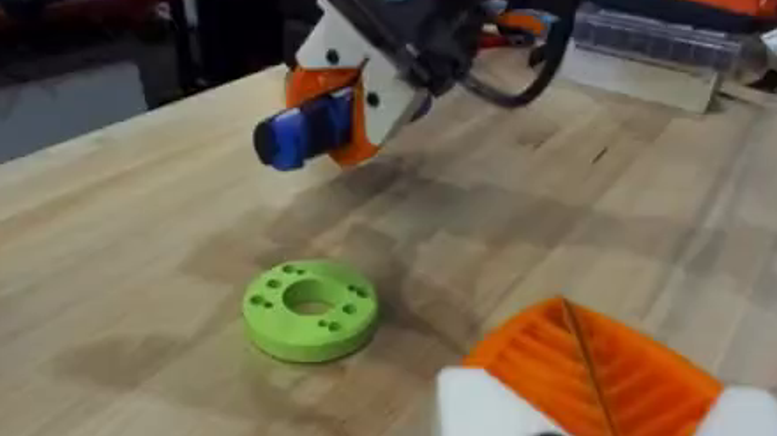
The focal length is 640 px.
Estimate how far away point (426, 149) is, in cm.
65.6
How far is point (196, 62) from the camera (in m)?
2.69
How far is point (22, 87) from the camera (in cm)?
136.0
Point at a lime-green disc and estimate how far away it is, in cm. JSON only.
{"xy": [309, 309], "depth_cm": 43.8}
